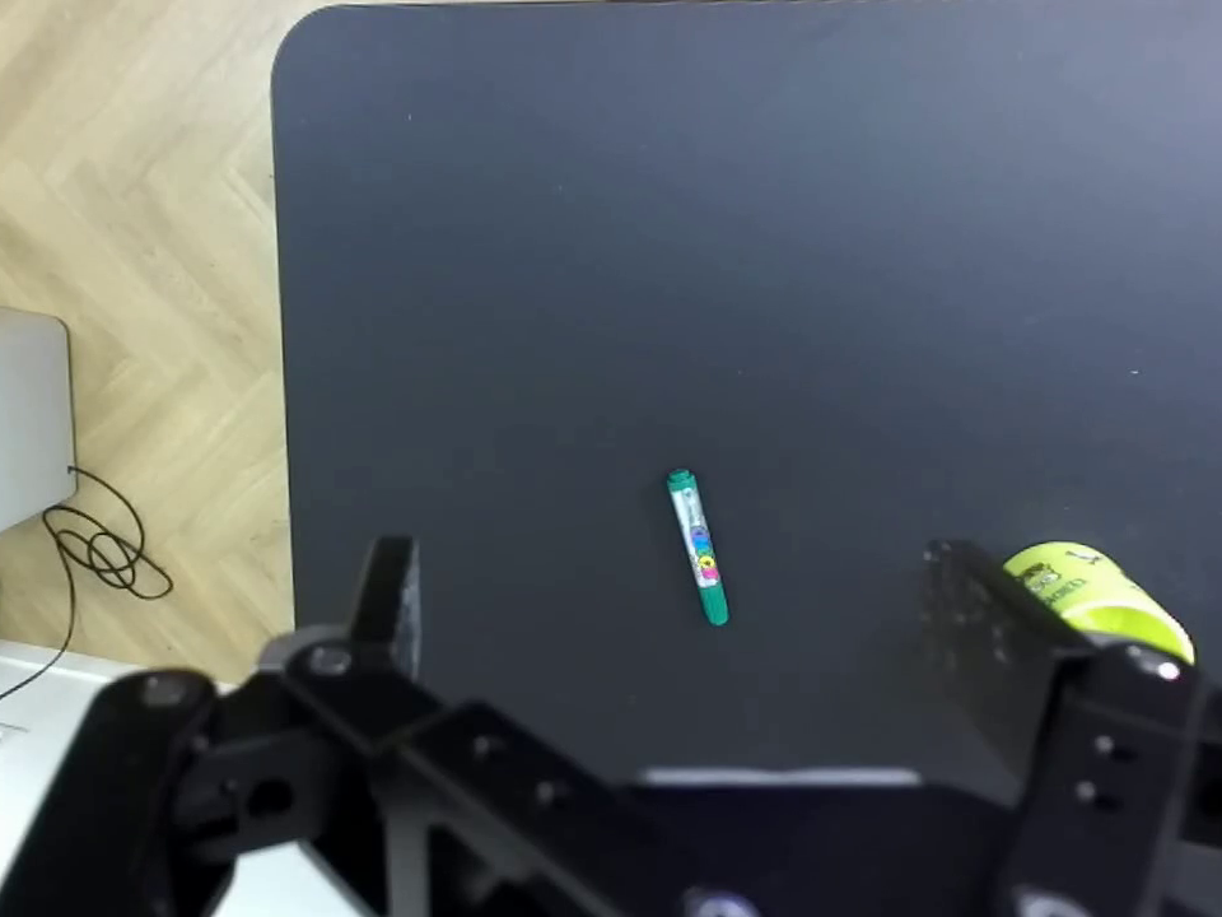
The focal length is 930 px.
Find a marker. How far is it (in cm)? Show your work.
Position in the image: (682, 485)
Edge pixels: (677, 469), (721, 625)
Size in the image = √((721 - 677)² + (625 - 469)²) = 162 px
Physical size ≈ 12.1 cm
Distance = focal length × physical size / size in the image = 930 × 12.1 / 162 = 69.5 cm
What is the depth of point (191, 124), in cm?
142.4
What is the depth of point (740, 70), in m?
0.58
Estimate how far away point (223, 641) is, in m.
1.71
